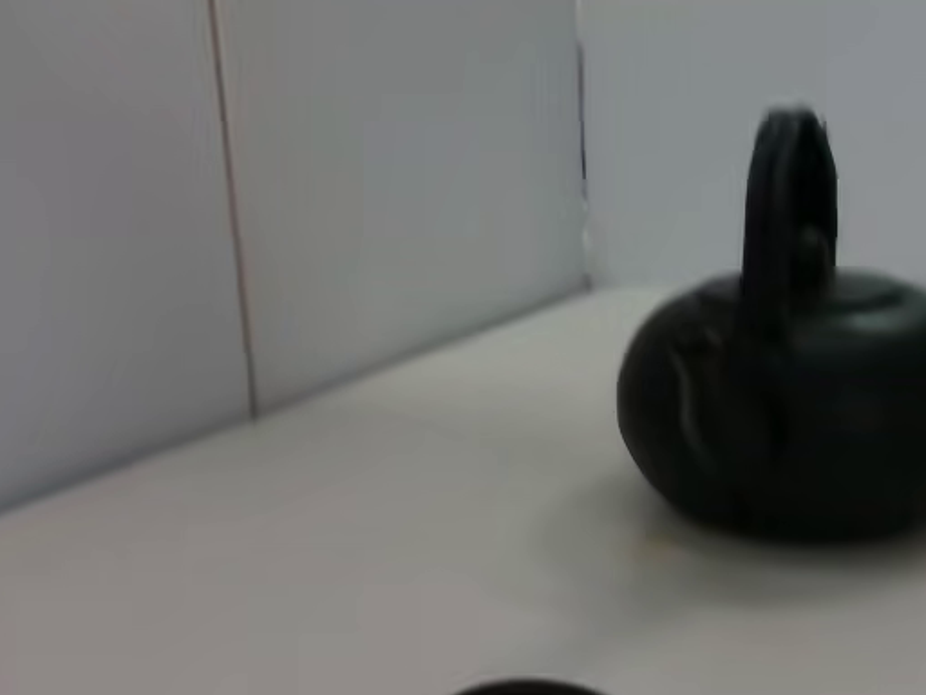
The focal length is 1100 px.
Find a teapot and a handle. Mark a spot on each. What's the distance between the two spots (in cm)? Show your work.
Teapot: pixel (780, 388), depth ≈ 36.7 cm
Handle: pixel (791, 198), depth ≈ 38.3 cm
Offset across the image ≈ 6.6 cm
Depth offset = 38.3 − 36.7 = 1.6 cm
Straight-line distance = √(offset across the image² + depth offset²) = √(6.6² + 1.6²) = 6.8 cm
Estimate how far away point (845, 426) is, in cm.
36.5
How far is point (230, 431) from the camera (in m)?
0.61
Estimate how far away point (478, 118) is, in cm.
77.9
